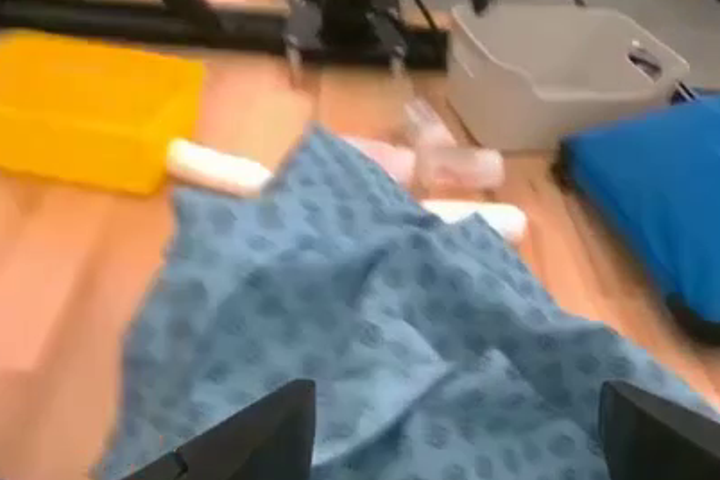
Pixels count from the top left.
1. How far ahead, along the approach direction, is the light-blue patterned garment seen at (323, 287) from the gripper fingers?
about 11.6 cm
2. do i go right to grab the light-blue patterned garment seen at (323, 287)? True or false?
false
